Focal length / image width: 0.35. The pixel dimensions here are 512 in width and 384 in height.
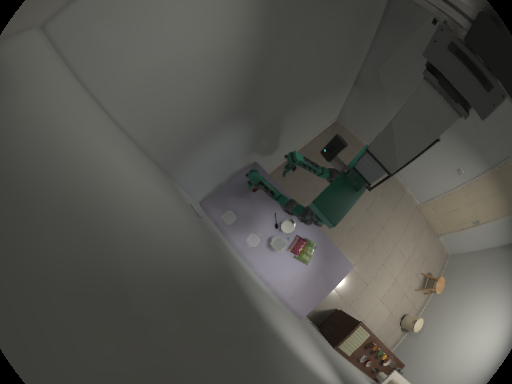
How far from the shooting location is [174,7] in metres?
0.349

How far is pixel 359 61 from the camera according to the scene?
162.6cm

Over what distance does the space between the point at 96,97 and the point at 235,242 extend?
1.471 metres

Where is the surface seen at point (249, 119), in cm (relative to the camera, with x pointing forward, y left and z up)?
(127.2, 4.8, 53.9)

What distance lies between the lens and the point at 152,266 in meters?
0.251

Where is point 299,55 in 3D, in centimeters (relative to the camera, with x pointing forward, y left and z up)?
(99.8, -30.7, 96.3)

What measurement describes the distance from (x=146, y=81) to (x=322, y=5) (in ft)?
3.782

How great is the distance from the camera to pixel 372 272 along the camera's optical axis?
2.089 meters

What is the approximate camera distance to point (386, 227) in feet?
7.528

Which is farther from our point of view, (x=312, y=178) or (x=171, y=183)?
(x=312, y=178)

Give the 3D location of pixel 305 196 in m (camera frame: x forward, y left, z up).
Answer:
(2.490, -0.698, -0.064)

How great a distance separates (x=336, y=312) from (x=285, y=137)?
2.368 meters

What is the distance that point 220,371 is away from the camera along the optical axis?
0.517 ft

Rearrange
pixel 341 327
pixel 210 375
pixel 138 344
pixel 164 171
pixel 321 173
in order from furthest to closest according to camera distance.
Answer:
pixel 341 327 > pixel 321 173 > pixel 164 171 > pixel 210 375 > pixel 138 344

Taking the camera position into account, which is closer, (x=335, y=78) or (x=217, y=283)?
(x=217, y=283)

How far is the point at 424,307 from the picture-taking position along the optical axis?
168.5 centimetres

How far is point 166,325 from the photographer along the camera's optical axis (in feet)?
0.546

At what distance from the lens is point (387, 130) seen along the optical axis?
49.2cm

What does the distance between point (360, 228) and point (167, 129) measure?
2.630 m

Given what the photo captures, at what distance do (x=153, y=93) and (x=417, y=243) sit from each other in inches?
150.78

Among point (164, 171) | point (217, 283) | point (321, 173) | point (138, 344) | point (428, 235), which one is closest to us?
point (138, 344)

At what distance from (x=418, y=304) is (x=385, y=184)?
7.592 feet

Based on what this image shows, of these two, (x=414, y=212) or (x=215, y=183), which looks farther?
(x=414, y=212)
